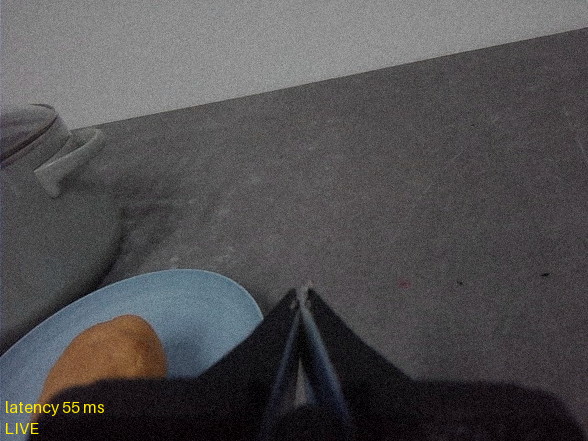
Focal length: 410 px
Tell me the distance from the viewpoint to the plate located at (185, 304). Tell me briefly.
Its depth is about 31.9 cm.
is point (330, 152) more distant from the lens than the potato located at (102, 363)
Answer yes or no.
Yes
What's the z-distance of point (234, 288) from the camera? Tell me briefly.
I'd estimate 29.9 cm.
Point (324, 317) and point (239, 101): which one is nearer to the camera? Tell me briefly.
It's point (324, 317).
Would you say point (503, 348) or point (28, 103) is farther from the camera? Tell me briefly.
Point (28, 103) is the farther one.
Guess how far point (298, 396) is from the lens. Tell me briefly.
Somewhere near 21.6 cm.
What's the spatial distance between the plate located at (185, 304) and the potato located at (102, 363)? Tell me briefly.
approx 10.5 cm
